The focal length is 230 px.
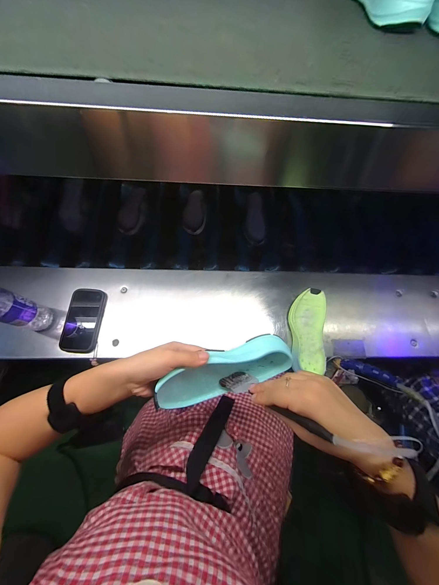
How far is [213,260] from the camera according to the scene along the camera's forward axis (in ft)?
2.406

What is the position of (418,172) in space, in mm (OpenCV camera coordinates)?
(595, -357, 675)

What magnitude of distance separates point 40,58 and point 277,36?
300mm

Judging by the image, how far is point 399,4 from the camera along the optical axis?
311mm

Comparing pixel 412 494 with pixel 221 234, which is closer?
pixel 412 494

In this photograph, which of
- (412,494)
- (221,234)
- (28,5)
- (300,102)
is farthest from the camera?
(221,234)

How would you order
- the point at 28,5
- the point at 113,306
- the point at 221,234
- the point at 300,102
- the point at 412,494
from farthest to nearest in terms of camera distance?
1. the point at 221,234
2. the point at 113,306
3. the point at 28,5
4. the point at 300,102
5. the point at 412,494

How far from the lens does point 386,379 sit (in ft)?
1.480

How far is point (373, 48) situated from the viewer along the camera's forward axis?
31.8 centimetres

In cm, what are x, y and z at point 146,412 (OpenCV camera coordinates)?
(-16.7, 27.5, 51.9)

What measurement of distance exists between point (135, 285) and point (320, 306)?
0.495m

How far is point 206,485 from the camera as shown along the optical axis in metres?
0.366

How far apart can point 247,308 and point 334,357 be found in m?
0.257

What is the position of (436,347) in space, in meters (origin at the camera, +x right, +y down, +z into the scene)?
(0.615, 0.157, 0.640)

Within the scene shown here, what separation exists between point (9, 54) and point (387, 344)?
0.890m

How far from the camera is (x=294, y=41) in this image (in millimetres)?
305

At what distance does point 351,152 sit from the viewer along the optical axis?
1.947 ft

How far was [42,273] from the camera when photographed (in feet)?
2.111

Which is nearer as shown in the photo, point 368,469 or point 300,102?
point 368,469

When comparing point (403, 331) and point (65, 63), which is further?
point (403, 331)

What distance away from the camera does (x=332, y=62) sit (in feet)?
0.973

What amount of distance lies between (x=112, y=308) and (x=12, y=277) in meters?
0.311

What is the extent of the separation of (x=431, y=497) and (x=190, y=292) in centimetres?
52.1
